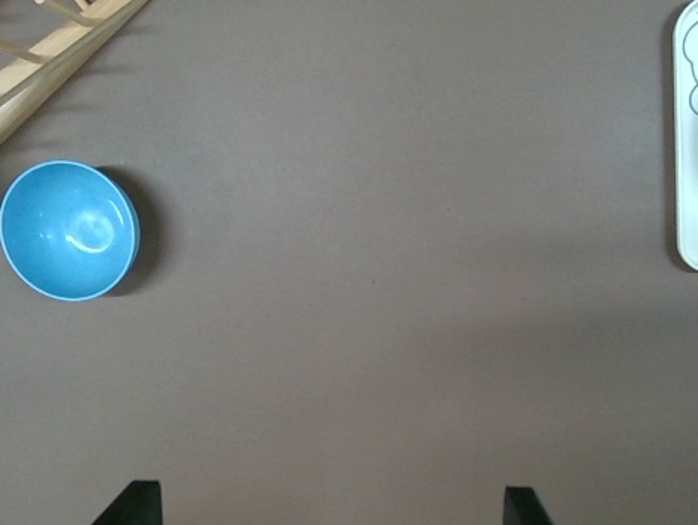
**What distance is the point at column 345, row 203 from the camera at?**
60.1cm

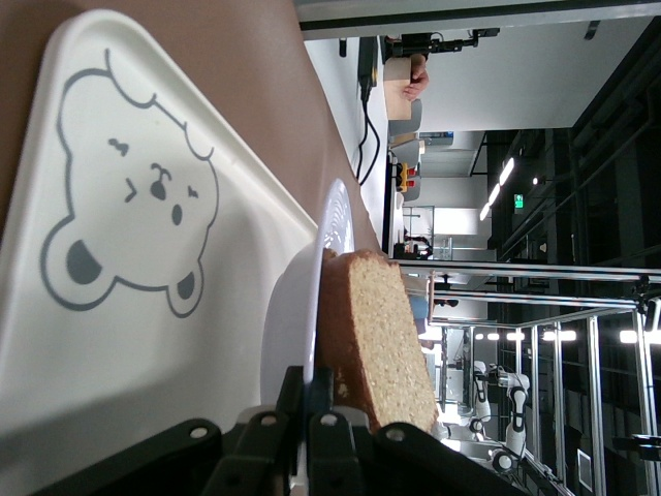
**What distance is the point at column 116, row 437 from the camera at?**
16.8cm

